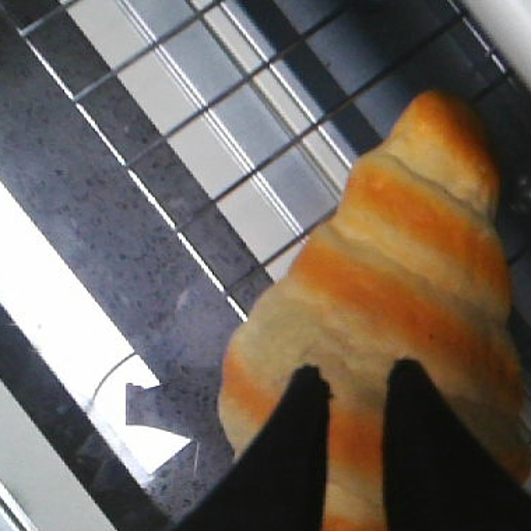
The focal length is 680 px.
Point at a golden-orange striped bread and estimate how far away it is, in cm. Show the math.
Location: (403, 275)
Endpoints: (227, 354), (505, 324)
Apparent span = sqrt((505 - 227)^2 + (354 - 324)^2) = 280 px
Actual span: about 7.0 cm
Distance = focal length * actual span / apparent span = 680 * 7.0 / 280 = 17.0 cm
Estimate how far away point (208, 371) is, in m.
0.260
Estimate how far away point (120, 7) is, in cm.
23.6
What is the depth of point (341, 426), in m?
0.152
